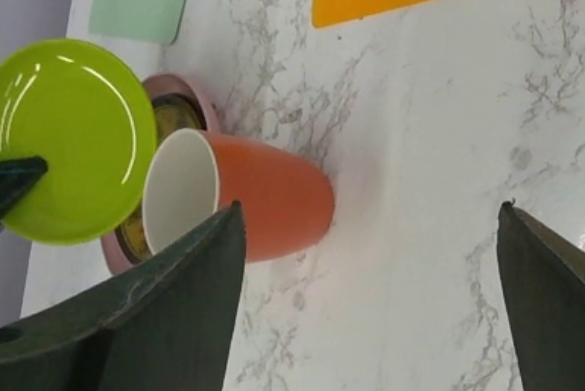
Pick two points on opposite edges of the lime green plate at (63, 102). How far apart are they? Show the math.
True size ≈ 14.9 cm
Edge pixels: (16, 54), (114, 228)
Apparent size = √((114 − 16)² + (228 − 54)²) = 200 px
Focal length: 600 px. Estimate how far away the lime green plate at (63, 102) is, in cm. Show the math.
Depth = focal length × true size / apparent size = 600 × 14.9 / 200 = 44.7 cm
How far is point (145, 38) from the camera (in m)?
0.622
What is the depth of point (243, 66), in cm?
50.1
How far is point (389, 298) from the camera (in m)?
0.367
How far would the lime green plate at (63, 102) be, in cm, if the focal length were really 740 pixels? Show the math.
Depth = focal length × true size / apparent size = 740 × 14.9 / 200 = 55.1 cm
